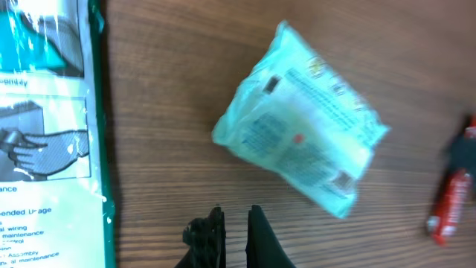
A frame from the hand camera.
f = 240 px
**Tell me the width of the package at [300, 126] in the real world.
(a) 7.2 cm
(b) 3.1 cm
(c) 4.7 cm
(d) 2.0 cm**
a

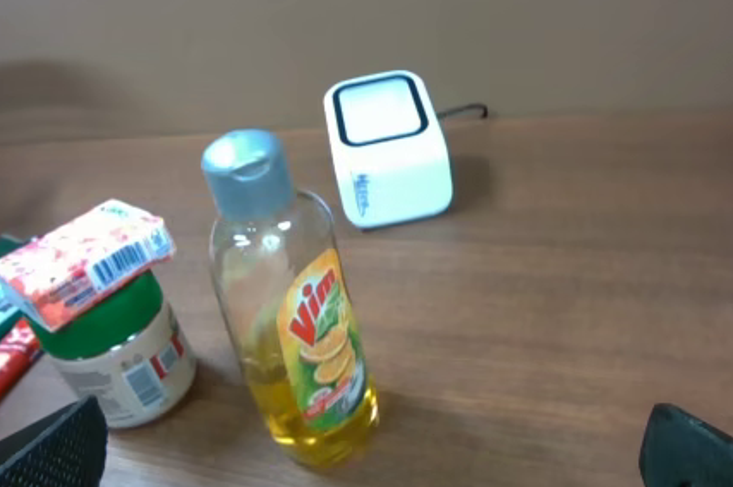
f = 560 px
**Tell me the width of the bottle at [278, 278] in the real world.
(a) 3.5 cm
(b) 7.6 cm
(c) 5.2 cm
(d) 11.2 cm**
c

